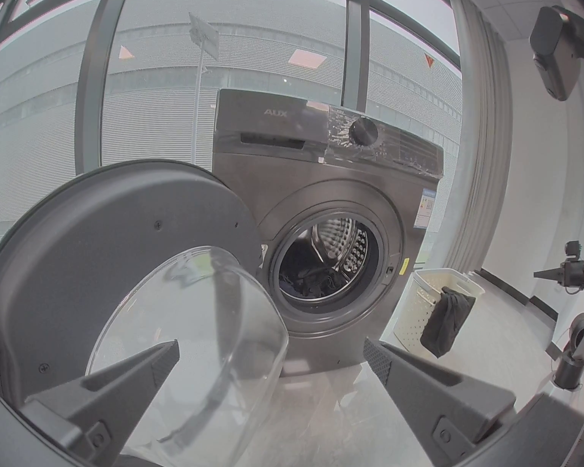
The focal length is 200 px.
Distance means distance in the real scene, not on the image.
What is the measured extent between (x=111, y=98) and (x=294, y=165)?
3.944 feet

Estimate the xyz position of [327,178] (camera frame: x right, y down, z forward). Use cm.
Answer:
(7.4, -11.3, 40.4)

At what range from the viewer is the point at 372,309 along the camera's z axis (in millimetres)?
586

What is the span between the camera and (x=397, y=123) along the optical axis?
3.837ft

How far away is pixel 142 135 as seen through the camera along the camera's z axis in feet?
2.690

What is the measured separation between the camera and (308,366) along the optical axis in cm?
61.6

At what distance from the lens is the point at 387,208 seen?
0.476m

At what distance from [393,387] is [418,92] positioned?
174.4 centimetres

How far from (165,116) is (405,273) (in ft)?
4.202

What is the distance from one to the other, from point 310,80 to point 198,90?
615mm

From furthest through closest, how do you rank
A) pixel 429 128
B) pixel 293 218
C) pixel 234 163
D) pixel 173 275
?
pixel 429 128 > pixel 293 218 > pixel 234 163 > pixel 173 275

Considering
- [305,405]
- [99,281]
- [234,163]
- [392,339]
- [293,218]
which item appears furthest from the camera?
[392,339]

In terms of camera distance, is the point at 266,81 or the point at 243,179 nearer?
the point at 243,179

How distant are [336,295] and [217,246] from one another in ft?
1.617

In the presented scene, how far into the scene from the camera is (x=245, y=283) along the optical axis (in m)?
0.243

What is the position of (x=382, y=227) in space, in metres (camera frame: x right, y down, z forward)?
(0.236, -0.018, 0.495)

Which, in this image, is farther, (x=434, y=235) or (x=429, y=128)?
(x=434, y=235)

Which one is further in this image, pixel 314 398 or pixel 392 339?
pixel 392 339

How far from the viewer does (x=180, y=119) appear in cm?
85.8

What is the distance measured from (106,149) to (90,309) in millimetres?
1246

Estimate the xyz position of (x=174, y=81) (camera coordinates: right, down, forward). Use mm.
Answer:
(-587, -818, 777)

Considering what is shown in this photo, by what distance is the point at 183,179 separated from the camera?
149 millimetres

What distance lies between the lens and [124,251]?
4.12 inches
